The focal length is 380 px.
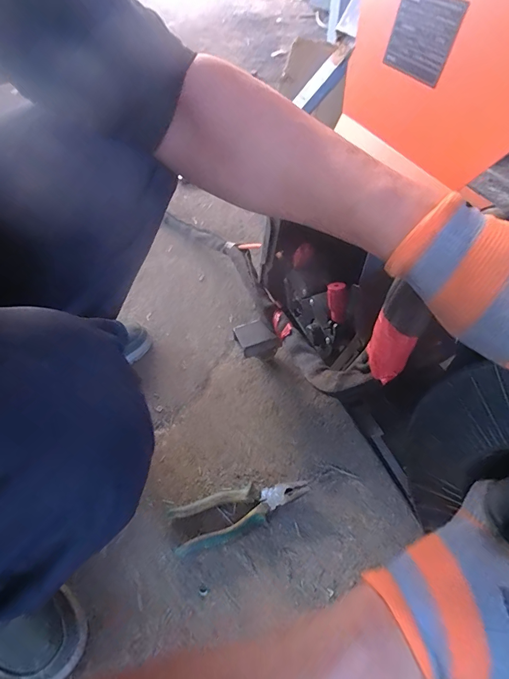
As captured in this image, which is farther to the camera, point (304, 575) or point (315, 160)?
point (304, 575)

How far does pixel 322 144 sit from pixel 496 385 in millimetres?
206

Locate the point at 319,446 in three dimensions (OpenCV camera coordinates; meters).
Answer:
(0.104, 0.172, 0.609)

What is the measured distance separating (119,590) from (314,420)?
363 millimetres

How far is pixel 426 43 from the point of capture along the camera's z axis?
1.071 ft

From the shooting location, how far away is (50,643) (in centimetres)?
40.6

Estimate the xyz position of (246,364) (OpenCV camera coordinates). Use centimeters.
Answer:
(-1.4, 4.6, 70.9)

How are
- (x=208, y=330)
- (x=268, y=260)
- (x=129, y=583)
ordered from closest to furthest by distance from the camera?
(x=129, y=583) → (x=268, y=260) → (x=208, y=330)

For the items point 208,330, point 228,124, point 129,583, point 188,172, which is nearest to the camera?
point 228,124

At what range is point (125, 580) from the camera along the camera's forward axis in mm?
491

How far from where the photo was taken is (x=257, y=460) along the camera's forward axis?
1.948 ft

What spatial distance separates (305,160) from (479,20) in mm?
179

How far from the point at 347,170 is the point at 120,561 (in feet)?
1.755

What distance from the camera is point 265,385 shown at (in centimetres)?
67.8

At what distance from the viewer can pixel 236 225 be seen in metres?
1.041

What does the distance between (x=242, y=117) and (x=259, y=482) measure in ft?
1.563

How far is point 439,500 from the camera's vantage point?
346 mm

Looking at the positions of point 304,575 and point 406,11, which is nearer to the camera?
point 406,11

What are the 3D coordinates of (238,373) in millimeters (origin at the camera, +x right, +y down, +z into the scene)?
(-29, 63, 697)

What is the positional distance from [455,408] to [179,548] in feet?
1.322

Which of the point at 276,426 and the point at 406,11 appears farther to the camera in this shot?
the point at 276,426

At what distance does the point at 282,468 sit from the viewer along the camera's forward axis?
58.7cm

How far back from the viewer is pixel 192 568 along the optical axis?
1.630 feet
